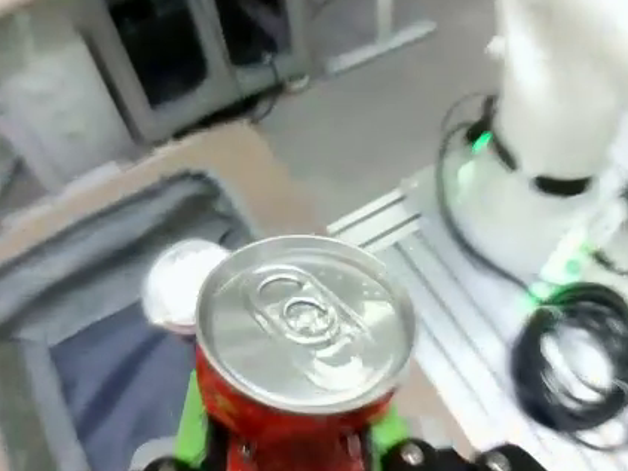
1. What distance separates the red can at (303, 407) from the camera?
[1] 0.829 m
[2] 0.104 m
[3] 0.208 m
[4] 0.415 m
2
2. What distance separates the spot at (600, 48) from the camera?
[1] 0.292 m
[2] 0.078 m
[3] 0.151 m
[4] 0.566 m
1
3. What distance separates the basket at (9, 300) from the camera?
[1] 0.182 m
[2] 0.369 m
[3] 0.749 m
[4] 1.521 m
2
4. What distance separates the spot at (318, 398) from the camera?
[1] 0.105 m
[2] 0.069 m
1
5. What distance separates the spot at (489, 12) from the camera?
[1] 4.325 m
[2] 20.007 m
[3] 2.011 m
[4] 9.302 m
3
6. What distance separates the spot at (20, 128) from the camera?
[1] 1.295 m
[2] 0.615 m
1
